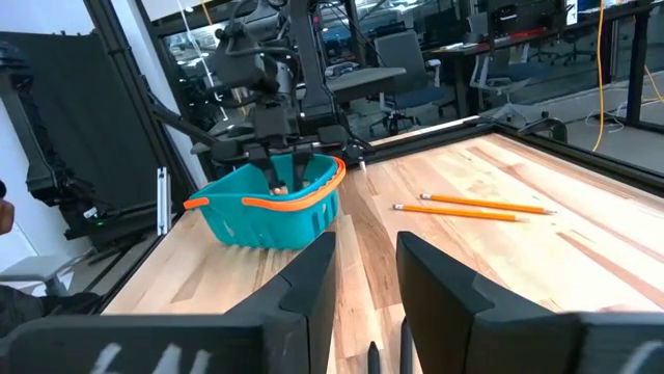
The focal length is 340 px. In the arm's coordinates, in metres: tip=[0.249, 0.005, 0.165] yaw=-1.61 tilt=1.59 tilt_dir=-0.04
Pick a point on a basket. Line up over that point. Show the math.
Basket: at (272, 203)
Where the gripper would land: below the image
Offset right in the image ≈ -0.115 m
Offset up in the image ≈ 0.306 m
Image right, in the arm's axes = (cos(yaw), sin(yaw)) = (cos(-1.61), sin(-1.61)) = (-0.039, -0.999)
Image up, in the arm's axes = (-sin(yaw), cos(yaw)) = (0.999, -0.039)
Move = offset right × image right + offset up × image up = -0.115 × (-0.039, -0.999) + 0.306 × (0.999, -0.039) = (0.310, 0.103) m
Goal = tip + move = (0.249, 0.005) + (0.310, 0.103) = (0.559, 0.108) m
Length of the move = √(0.310² + 0.103²) = 0.327 m
Lined up before the move (within 0.02 m)? 0.327 ≥ 0.02, so no
